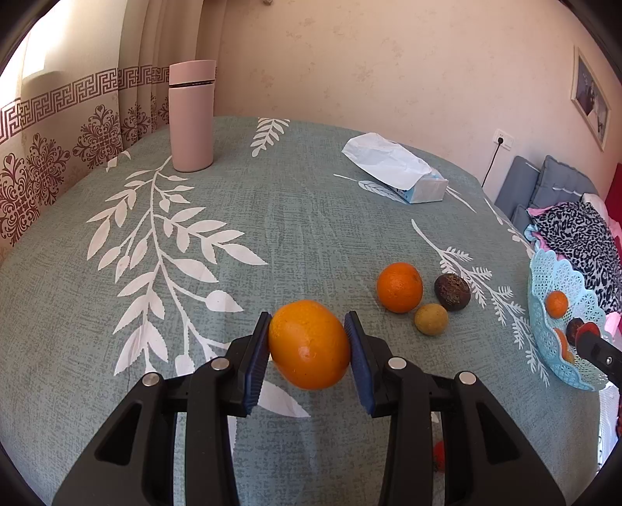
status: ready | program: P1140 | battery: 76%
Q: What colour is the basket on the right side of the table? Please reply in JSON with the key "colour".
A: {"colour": "light blue"}
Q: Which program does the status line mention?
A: Program P1140
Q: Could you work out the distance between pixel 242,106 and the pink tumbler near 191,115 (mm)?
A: 777 mm
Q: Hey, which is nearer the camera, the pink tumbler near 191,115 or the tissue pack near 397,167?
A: The pink tumbler
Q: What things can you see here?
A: I can see a pink bottle, a tissue pack, several fruits, a lattice basket, a patterned tablecloth, a curtain, a framed picture on the wall and a black gripper.
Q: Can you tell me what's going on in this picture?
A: A black two-fingered gripper is at an orange fruit over a table with a leaf-patterned green-grey cloth, where more fruit, a pink bottle, a pack of tissues and a basket also sit.
